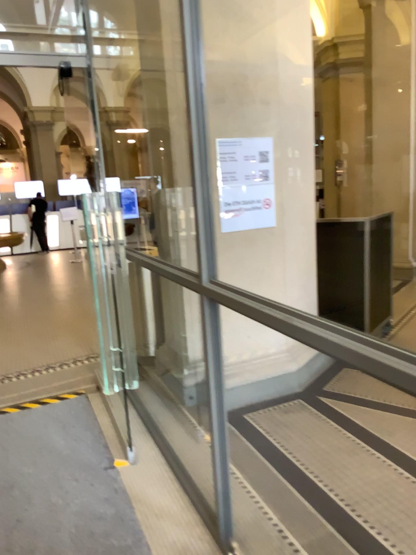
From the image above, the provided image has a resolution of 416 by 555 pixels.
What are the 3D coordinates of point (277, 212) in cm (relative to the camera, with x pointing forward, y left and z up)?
(328, -49, 45)

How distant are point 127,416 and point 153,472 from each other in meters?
0.71

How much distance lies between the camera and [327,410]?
3.15 metres

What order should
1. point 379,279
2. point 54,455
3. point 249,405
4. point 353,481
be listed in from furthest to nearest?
1. point 379,279
2. point 249,405
3. point 54,455
4. point 353,481

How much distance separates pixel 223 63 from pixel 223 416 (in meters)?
2.21

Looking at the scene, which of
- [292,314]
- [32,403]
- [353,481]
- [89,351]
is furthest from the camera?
[89,351]

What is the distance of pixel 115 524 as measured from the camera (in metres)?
2.12

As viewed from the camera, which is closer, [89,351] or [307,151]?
[307,151]

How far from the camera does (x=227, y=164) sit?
304cm

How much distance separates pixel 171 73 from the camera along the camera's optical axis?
295 centimetres

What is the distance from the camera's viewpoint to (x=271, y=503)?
2.21 meters

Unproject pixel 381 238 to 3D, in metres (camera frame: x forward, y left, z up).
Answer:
(4.13, -1.56, 0.34)

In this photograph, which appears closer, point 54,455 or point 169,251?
point 54,455

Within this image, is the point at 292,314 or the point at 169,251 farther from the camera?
the point at 169,251

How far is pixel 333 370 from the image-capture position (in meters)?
3.68

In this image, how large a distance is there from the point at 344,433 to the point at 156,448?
1157 millimetres

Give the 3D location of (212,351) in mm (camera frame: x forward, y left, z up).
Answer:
(1755, -13, -289)

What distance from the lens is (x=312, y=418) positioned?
9.93 ft

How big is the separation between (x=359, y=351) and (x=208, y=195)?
2.90 ft

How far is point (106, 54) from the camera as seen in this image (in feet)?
10.9

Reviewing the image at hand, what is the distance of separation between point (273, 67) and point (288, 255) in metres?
1.30

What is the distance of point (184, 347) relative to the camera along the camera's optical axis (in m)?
3.56

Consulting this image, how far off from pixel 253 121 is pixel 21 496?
2.62 meters
